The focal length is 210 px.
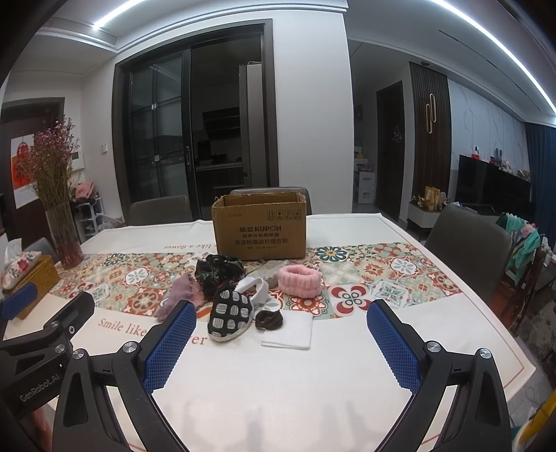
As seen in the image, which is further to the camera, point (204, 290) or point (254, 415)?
point (204, 290)

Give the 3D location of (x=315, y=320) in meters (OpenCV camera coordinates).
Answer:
(0.060, 0.144, 0.360)

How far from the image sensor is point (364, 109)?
335.6 cm

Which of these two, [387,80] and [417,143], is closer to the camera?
[417,143]

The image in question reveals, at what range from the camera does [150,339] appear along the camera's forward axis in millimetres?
69

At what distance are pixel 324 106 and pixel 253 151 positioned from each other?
2.312 ft

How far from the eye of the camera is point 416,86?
5.750 ft

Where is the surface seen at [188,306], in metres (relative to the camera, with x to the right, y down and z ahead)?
(-0.048, 0.035, 0.100)

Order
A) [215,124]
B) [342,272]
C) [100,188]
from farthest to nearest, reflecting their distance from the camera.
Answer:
1. [215,124]
2. [100,188]
3. [342,272]

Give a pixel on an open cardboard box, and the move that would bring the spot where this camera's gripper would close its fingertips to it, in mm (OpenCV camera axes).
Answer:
(258, 228), offset (-56, -64, 394)

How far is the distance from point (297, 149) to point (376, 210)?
239.9cm

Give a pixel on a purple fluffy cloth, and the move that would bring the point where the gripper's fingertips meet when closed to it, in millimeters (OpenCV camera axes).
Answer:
(180, 294), offset (-208, 75, 266)

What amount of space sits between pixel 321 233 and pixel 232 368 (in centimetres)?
53.4

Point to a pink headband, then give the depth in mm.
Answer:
[300, 277], 406 mm

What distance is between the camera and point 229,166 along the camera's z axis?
3377 mm

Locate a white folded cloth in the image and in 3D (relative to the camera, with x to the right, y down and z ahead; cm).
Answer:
(290, 330), at (1.5, 15.3, 33.9)

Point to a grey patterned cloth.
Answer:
(267, 269)

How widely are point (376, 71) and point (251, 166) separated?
9.325 feet

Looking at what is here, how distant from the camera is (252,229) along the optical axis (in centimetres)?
52.4

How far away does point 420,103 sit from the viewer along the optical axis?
1837 millimetres

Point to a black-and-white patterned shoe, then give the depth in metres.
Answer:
(229,311), 0.324 metres

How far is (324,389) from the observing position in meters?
0.236

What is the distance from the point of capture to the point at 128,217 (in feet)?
2.963
